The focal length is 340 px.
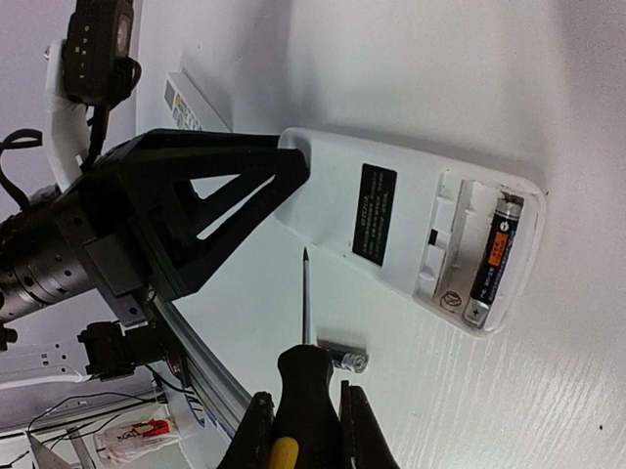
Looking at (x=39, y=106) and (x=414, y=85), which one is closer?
(x=414, y=85)

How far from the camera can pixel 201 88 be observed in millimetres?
287

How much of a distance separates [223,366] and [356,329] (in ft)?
0.774

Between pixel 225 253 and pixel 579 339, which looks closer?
pixel 579 339

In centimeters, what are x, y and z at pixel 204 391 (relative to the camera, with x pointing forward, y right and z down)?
(39.2, -13.1, 20.3)

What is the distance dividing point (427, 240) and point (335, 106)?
85 mm

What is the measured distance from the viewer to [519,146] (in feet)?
0.308

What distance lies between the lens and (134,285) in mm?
126

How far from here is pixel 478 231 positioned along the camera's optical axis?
10.0 cm

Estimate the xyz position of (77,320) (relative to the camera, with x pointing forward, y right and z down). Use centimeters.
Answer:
(57.3, -47.3, 17.8)

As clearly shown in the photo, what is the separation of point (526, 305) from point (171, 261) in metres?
0.138

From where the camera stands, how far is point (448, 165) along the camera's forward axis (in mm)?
103

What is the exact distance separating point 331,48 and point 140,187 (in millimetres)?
114

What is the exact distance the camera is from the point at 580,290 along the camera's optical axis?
0.272ft

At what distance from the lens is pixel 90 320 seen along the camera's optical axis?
590 millimetres

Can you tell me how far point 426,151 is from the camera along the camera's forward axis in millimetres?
123

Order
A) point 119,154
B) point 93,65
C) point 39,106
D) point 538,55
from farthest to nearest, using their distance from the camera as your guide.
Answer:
point 39,106
point 119,154
point 93,65
point 538,55

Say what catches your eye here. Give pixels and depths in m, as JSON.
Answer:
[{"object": "black-and-yellow screwdriver", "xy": [305, 375], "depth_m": 0.091}, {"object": "loose battery", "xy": [344, 359], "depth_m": 0.175}]
